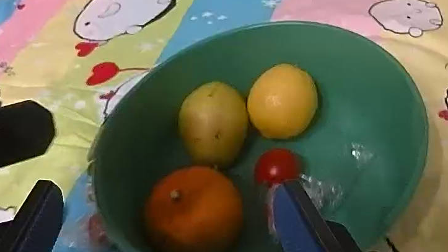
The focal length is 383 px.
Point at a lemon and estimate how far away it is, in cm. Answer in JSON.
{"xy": [282, 100], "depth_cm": 27.1}
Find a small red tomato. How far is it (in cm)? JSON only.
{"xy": [277, 166], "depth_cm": 25.0}
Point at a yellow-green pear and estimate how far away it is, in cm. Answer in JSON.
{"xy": [213, 122], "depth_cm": 27.4}
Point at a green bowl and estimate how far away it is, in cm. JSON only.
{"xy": [390, 96], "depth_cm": 21.9}
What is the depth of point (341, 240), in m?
0.082
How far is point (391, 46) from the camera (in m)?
0.311
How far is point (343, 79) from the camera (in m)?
0.261
